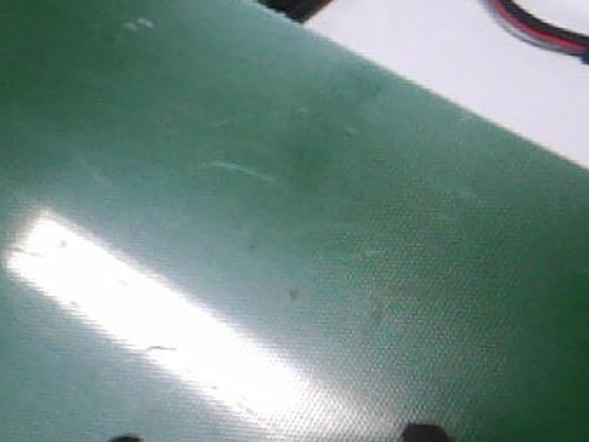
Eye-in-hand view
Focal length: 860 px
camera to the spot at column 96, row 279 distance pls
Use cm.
The spot at column 96, row 279 sits about 19.5 cm away.

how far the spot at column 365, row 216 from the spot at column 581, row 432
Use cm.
Estimated: 6.4 cm.

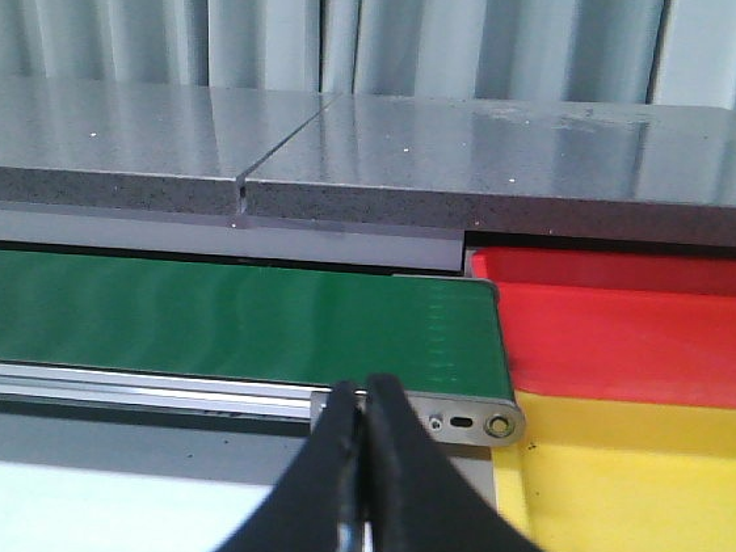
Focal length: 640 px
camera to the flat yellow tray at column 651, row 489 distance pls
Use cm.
The flat yellow tray at column 651, row 489 sits about 38.1 cm away.

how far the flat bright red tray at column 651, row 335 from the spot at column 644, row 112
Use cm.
Estimated: 64.8 cm.

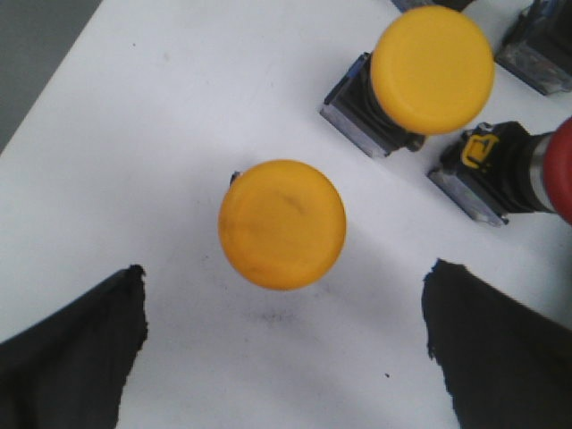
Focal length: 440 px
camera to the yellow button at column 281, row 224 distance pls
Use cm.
The yellow button at column 281, row 224 sits about 12.8 cm away.

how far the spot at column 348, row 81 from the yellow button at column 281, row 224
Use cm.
Estimated: 7.6 cm.

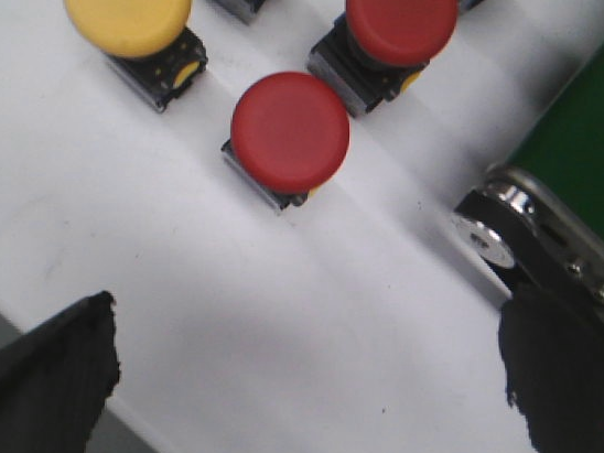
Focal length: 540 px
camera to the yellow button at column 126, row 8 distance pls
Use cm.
The yellow button at column 126, row 8 sits about 16.3 cm away.

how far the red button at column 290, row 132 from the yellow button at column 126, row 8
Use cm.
Estimated: 6.2 cm.

